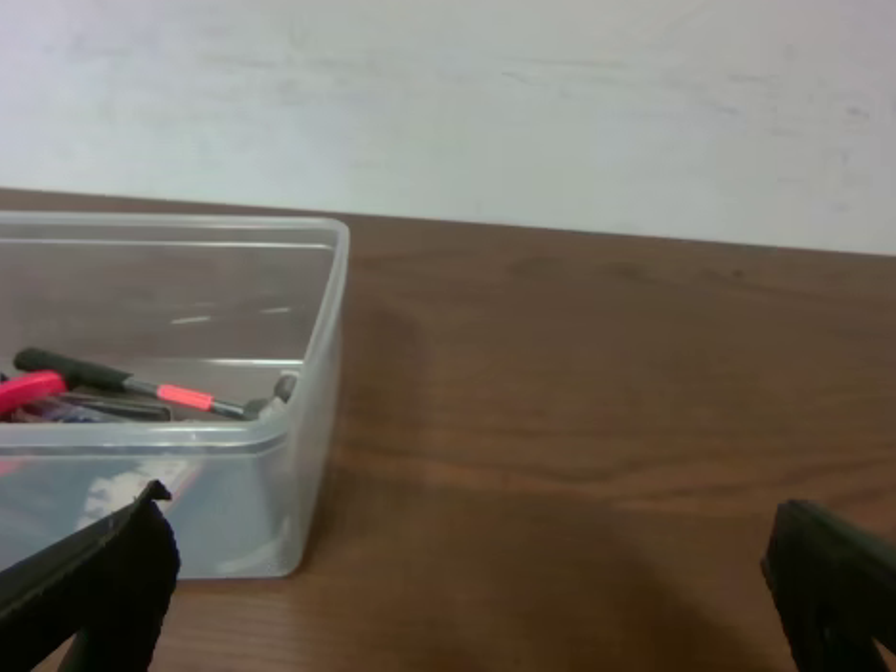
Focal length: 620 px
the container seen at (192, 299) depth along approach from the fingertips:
0.272m
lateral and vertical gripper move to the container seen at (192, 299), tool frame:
0.166m left / 0.070m down
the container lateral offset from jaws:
0.166m left
